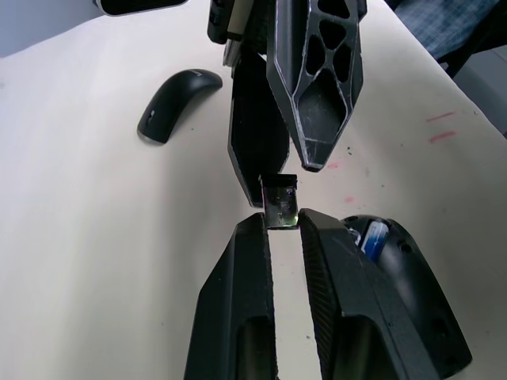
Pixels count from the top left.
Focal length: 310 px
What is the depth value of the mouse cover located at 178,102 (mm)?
341 millimetres
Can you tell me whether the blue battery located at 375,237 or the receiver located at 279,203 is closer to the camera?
the receiver
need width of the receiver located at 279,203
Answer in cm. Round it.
1 centimetre
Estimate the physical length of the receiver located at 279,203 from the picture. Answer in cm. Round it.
2 centimetres
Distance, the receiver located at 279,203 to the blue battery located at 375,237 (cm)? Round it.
12 centimetres
